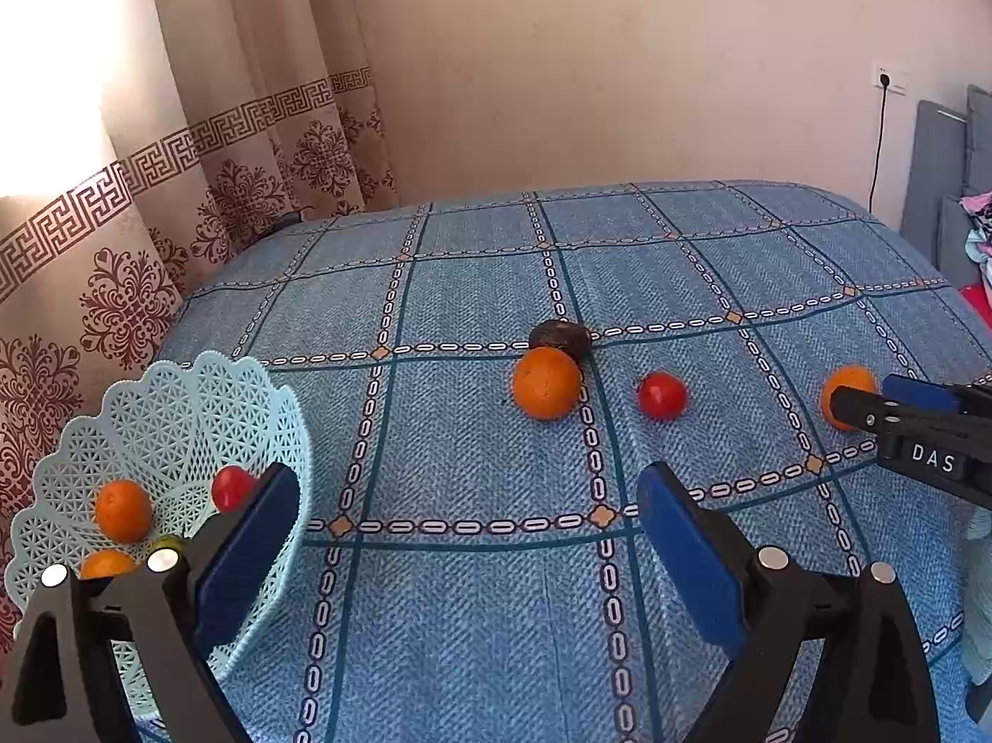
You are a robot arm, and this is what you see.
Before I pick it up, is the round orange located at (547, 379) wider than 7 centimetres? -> nope
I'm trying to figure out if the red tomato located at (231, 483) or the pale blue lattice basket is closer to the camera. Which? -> Comparing the red tomato located at (231, 483) with the pale blue lattice basket, the nearer to the camera is the red tomato.
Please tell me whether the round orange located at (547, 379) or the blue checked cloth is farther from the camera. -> In this photo, of the round orange located at (547, 379) and the blue checked cloth, the more distant one is the round orange.
